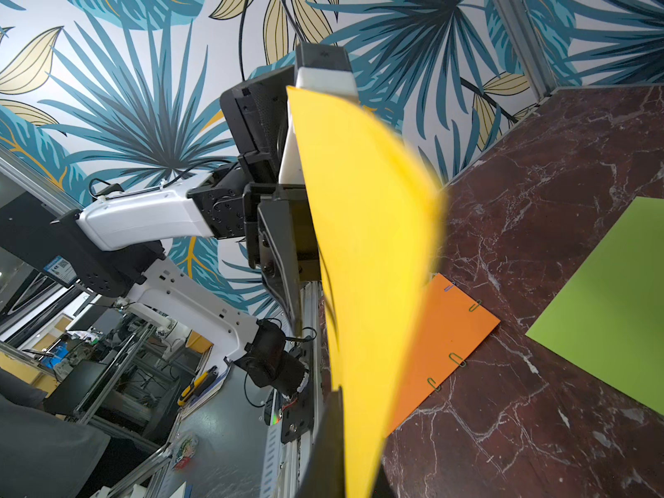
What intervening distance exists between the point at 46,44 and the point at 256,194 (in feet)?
2.284

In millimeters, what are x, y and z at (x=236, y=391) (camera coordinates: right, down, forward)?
(-245, 342, 731)

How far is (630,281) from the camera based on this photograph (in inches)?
11.20

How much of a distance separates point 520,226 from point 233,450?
66.8 centimetres

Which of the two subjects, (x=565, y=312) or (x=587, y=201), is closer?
(x=565, y=312)

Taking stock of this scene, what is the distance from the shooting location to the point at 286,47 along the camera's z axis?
58.2 cm

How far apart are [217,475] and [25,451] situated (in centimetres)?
69.6

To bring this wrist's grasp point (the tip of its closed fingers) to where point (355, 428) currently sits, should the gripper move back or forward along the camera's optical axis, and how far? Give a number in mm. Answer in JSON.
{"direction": "back", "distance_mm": 26}

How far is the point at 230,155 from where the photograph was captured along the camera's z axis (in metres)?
0.669

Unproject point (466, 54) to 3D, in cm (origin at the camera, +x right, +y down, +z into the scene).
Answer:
(30.2, -40.6, 61.1)

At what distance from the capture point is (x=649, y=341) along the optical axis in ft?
0.810

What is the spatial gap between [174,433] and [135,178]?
0.672 metres

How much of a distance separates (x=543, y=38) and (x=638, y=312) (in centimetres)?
57.3

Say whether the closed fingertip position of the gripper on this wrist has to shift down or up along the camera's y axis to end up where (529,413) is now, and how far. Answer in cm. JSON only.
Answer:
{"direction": "down", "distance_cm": 10.7}

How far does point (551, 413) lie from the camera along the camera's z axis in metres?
0.268

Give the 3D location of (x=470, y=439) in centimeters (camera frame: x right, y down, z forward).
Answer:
(15.2, 19.4, 30.3)

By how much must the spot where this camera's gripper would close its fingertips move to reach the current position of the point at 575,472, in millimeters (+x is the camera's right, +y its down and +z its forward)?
(203, 128, 137)

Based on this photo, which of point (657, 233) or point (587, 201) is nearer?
point (657, 233)

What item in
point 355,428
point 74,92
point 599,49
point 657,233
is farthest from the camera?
point 74,92

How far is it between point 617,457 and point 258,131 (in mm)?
389

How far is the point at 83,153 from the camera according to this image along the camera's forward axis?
64.7 cm

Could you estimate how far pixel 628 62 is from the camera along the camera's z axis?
45.0 cm

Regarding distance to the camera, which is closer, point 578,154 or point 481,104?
point 578,154

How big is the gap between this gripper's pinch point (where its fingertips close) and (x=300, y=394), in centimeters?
49.6

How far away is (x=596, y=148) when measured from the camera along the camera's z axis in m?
0.415

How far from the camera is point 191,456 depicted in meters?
0.679

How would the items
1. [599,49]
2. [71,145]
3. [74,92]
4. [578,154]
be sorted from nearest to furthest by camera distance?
[578,154] < [599,49] < [74,92] < [71,145]
